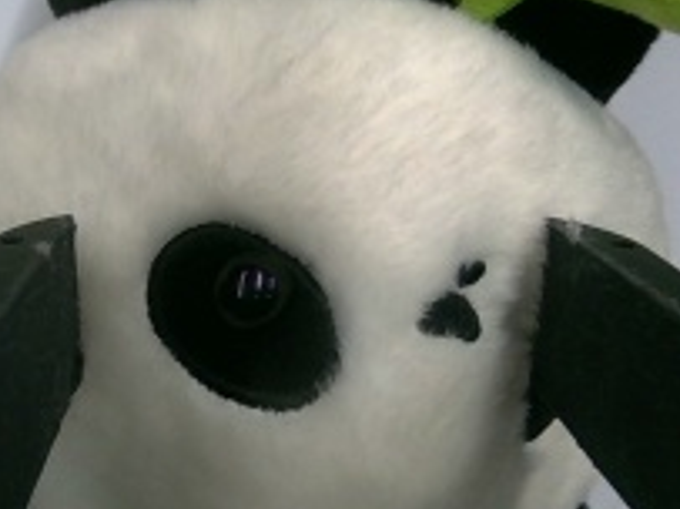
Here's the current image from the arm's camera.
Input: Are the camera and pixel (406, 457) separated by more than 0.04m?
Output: Yes
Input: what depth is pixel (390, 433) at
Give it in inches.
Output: Roughly 3.6in
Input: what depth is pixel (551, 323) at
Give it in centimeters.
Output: Roughly 9.2cm
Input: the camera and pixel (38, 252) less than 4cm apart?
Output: No
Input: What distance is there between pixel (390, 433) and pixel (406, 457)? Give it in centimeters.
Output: Roughly 0.3cm
